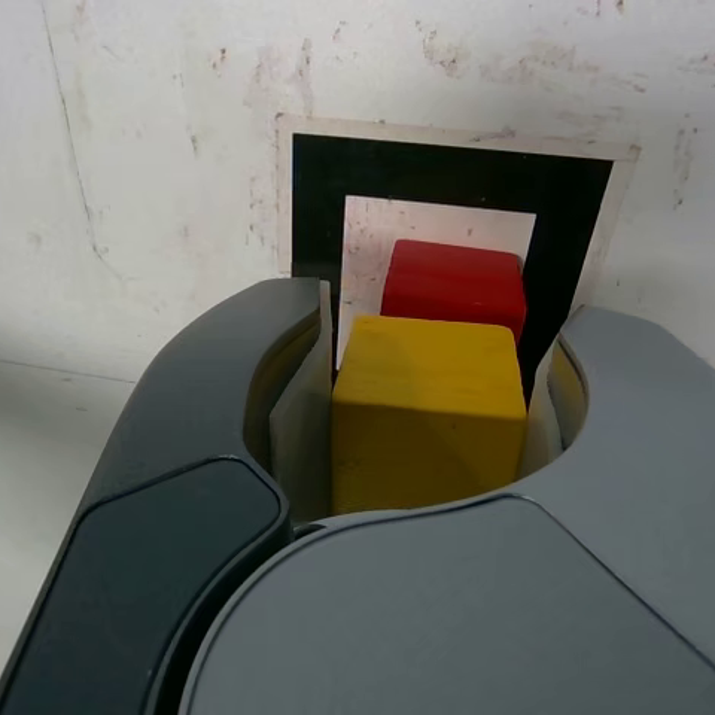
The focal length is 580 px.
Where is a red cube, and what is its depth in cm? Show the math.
Location: (438, 282)
Edge pixels: (388, 272), (524, 299)
Size in pixels = sqrt((524 - 388)^2 + (299 - 272)^2) = 139 px
Real size: about 3.9 cm
Depth = focal length * real size / size in pixels = 580 * 3.9 / 139 = 16.3 cm
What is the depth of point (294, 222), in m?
0.199
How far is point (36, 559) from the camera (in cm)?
34.1
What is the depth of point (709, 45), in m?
0.149
